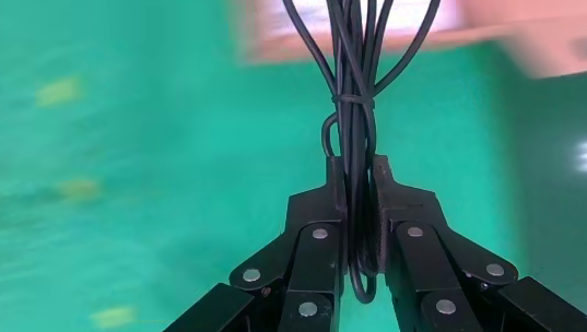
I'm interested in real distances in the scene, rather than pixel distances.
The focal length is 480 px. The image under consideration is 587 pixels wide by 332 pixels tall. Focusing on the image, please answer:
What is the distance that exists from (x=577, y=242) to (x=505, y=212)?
8.4cm

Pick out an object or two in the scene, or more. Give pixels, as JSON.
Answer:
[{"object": "thin black cord", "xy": [353, 22]}]

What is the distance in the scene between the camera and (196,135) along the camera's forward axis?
0.313 metres

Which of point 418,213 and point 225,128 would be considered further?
point 225,128

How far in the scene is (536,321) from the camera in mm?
84

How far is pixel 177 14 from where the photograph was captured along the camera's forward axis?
310 millimetres

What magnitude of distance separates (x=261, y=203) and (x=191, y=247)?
0.054m

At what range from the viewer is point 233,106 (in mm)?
322

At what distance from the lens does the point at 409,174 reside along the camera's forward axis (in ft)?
1.186

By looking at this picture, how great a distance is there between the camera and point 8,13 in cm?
27.6

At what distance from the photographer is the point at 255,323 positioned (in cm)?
9.6

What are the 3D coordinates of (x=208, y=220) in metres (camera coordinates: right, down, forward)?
(-0.055, 0.035, 0.316)

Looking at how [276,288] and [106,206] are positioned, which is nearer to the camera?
[276,288]

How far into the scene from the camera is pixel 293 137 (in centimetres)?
33.8

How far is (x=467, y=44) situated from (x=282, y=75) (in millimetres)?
148

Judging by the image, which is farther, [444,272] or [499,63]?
[499,63]

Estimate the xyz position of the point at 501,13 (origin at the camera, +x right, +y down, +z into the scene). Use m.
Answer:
(0.159, -0.117, 0.354)

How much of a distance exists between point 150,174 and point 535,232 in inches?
12.09
